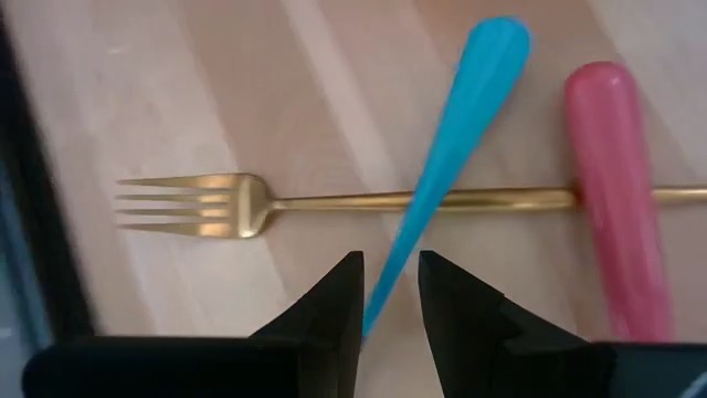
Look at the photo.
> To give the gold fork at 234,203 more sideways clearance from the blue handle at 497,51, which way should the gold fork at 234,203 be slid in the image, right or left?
Left
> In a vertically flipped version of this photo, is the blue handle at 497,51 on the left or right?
Right
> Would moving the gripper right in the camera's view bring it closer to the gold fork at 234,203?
No
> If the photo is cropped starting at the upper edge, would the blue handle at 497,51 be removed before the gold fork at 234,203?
Yes
